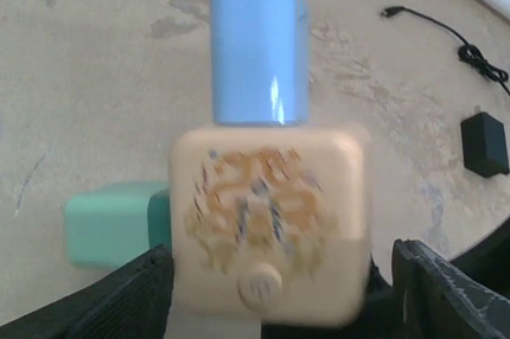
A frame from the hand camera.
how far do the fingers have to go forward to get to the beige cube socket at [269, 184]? The beige cube socket: 0.9 cm.
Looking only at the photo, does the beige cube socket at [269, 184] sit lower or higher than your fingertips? The beige cube socket at [269, 184] is higher in the photo.
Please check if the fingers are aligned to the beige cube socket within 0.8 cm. No
